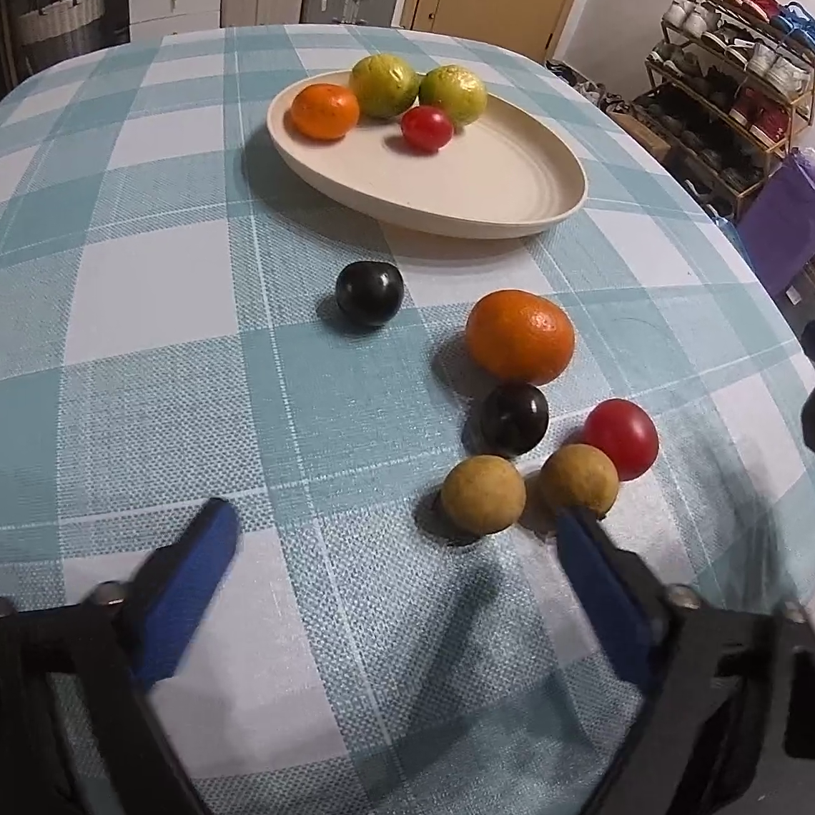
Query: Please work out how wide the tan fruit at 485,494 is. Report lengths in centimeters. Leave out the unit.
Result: 2.5
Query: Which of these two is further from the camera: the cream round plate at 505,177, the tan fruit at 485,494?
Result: cream round plate
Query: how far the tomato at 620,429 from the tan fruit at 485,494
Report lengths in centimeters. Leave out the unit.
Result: 6.1
